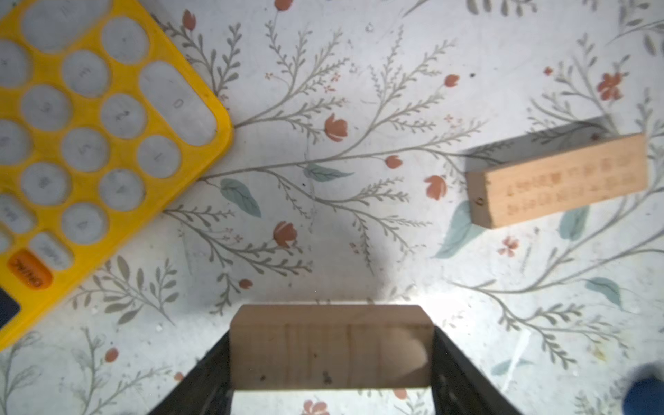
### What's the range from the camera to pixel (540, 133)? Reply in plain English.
About 0.115 metres from the camera.

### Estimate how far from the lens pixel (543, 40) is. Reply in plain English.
I'd say 0.111 metres.

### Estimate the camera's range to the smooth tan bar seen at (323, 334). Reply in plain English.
The depth is 0.083 metres.

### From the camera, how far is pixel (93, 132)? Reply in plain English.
About 0.093 metres from the camera.

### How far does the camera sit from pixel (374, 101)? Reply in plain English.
It's roughly 0.110 metres from the lens.

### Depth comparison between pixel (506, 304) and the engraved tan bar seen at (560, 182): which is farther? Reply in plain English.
My answer is pixel (506, 304).

